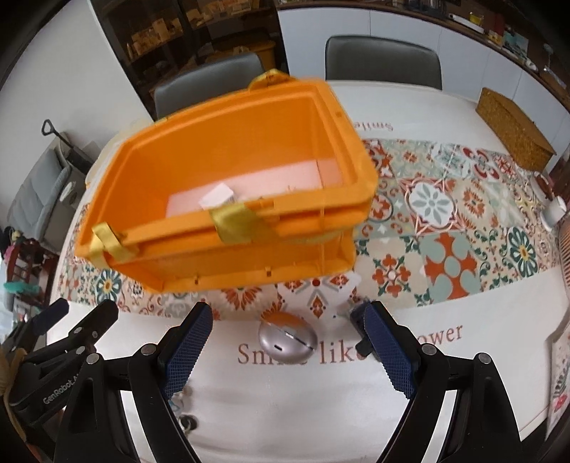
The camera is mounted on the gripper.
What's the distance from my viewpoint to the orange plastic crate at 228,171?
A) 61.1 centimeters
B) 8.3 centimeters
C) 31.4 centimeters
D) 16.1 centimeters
C
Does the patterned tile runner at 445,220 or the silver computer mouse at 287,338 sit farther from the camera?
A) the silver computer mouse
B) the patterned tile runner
B
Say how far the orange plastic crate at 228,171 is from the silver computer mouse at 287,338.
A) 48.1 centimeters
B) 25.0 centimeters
B
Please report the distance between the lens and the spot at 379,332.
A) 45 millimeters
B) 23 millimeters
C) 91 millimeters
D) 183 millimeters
C
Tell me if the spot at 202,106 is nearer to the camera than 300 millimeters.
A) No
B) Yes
B
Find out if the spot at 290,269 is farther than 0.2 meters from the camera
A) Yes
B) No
A
